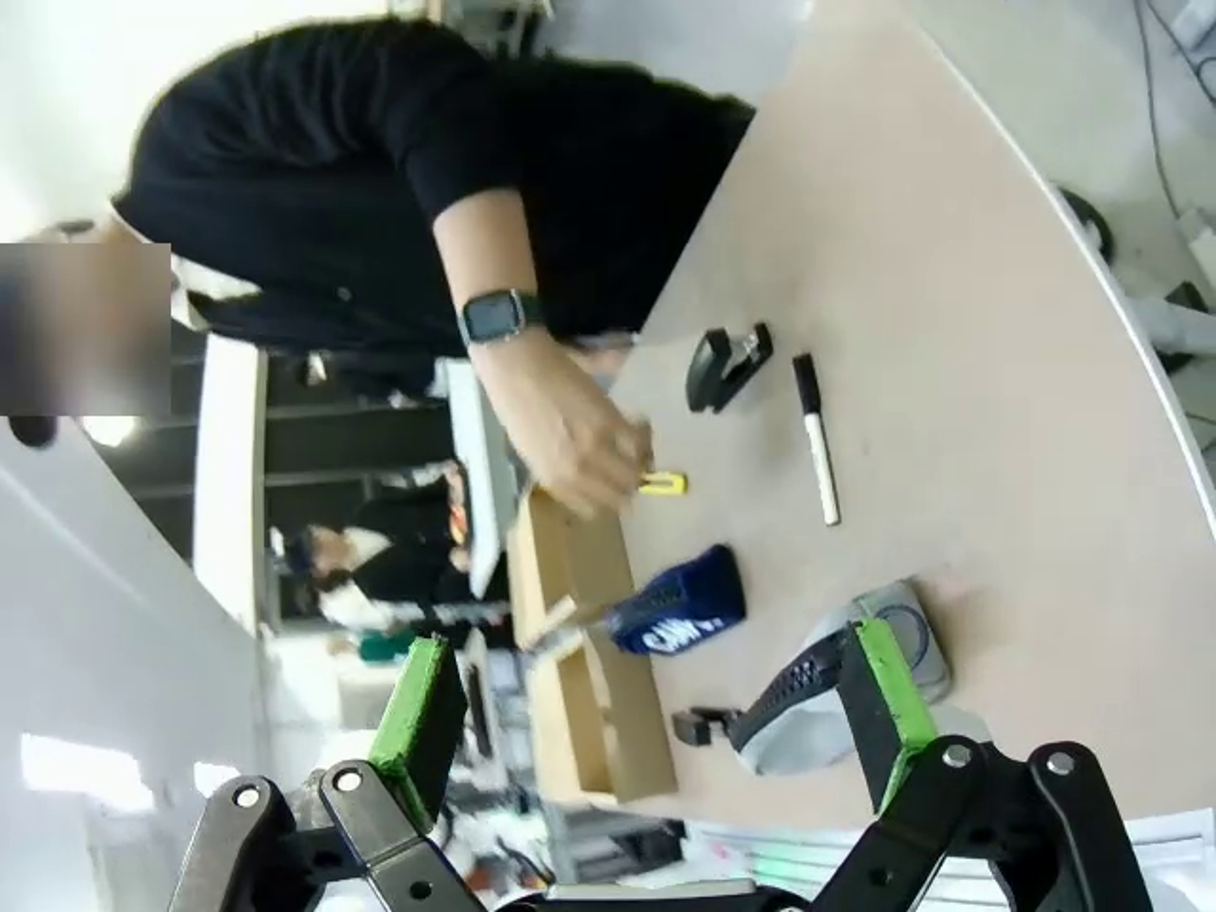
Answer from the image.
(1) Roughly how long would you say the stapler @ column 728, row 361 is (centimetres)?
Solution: Approximately 9.7 centimeters.
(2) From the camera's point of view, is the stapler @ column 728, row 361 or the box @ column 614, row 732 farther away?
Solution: The box.
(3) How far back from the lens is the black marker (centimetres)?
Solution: Approximately 53.4 centimeters.
